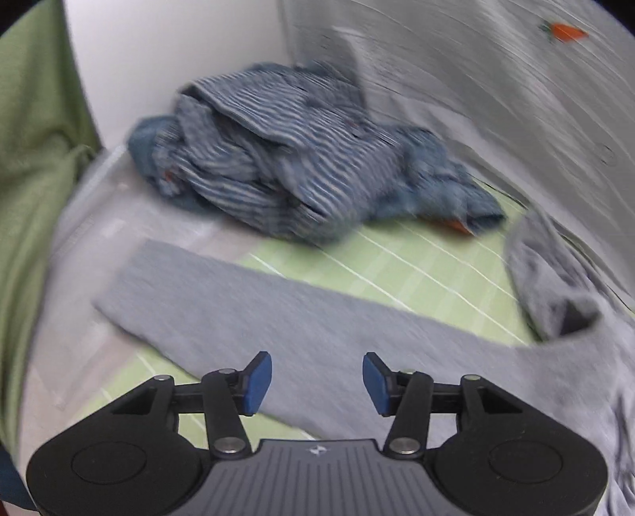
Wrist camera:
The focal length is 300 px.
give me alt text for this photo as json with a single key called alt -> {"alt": "a black gripper with blue fingertips above a grey garment, with a crumpled striped garment behind it"}
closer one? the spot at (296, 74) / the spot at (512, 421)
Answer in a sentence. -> Of the spot at (296, 74) and the spot at (512, 421), nearest the camera position is the spot at (512, 421).
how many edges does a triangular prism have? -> a triangular prism has nine edges.
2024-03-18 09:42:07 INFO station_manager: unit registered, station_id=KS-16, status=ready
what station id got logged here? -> the station id in the log is KS-16.
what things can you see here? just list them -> there's a black and blue gripper, a grey garment, a crumpled blue striped garment, some denim-looking fabric, a green lined surface, green fabric and a silvery sheet with a carrot design.
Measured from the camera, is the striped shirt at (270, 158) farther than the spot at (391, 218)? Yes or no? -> no
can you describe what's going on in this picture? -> a black gripper with blue-tipped fingers is held over some clothing on a pale green surface with white lines. a grey garment is stretched across the middle, and a crumpled blue and white striped one lies behind it. there's green fabric on the left and a silvery grey sheet with a small carrot design at the upper right.
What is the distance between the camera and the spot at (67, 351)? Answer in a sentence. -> The photo places the spot at (67, 351) at a depth of 8.1 in.
